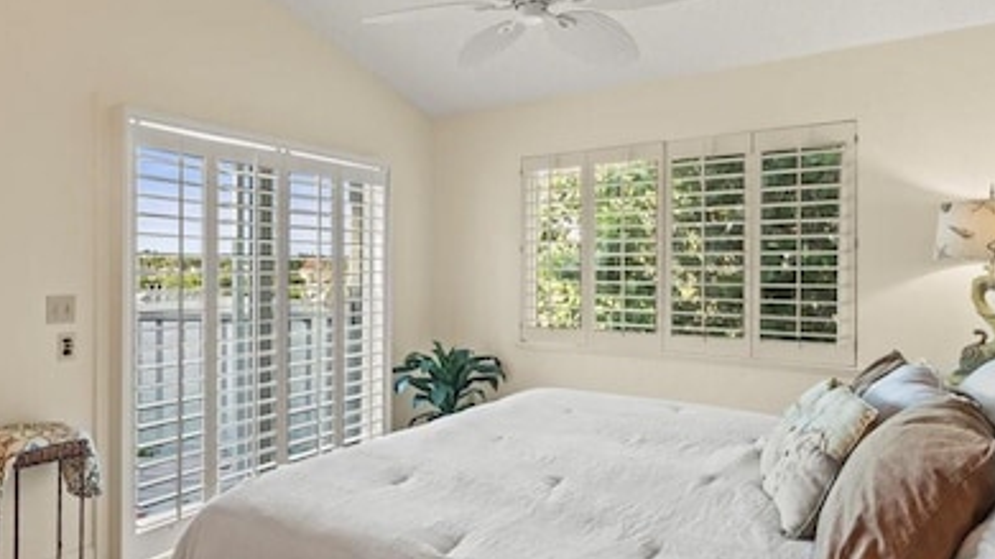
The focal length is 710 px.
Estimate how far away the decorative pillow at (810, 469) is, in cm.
163.8
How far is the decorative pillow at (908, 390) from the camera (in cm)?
179.6
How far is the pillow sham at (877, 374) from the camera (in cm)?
220.5
